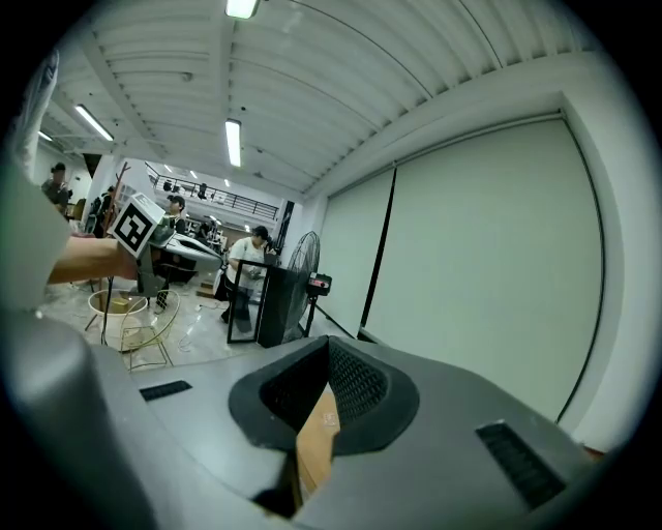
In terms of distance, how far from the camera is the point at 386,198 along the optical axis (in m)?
1.675

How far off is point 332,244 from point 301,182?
1841 mm

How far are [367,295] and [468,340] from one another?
1.017 meters

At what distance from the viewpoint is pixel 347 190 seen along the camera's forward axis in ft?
8.269

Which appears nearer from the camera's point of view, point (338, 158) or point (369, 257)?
point (369, 257)

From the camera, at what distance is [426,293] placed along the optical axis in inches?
42.76

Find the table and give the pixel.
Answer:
(316, 430)

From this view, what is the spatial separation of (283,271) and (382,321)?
1178mm

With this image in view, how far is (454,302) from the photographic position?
0.889 meters

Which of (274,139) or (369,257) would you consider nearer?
(369,257)

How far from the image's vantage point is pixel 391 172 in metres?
1.670

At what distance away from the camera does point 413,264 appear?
124.3 centimetres

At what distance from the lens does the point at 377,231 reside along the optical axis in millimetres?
1713

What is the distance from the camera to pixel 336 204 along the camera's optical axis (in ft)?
9.029

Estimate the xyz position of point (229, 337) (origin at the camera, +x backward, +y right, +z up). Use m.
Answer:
(-1.545, -1.203, -0.892)

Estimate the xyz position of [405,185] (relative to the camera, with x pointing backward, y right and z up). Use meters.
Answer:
(-1.448, 0.781, 0.800)

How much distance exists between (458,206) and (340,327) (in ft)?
6.310

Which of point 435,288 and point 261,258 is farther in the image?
point 261,258
